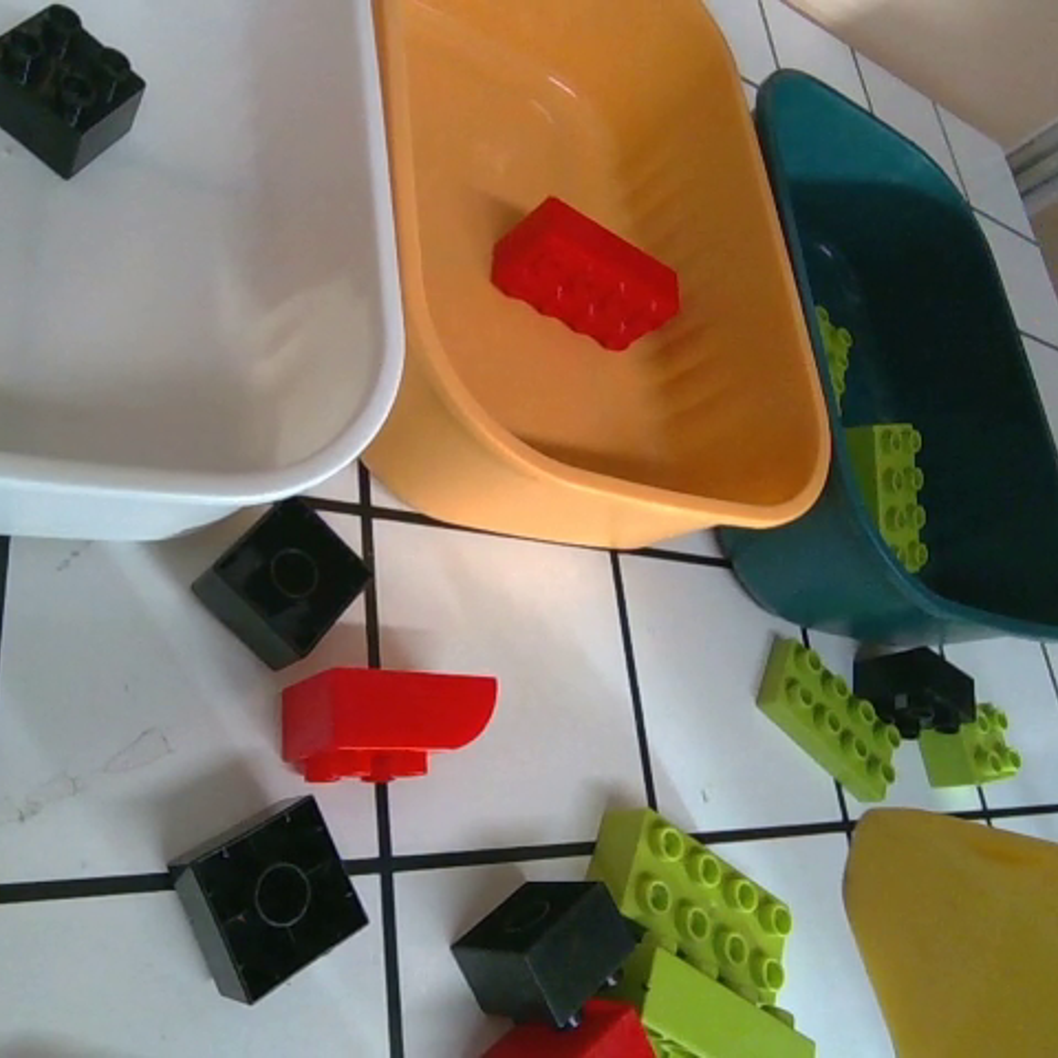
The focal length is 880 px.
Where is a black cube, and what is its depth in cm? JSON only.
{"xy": [554, 942], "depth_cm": 21.0}
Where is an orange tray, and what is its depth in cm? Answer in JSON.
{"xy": [605, 104], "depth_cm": 37.7}
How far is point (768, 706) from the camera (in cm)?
31.9
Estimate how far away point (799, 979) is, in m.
0.288
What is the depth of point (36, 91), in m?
0.228
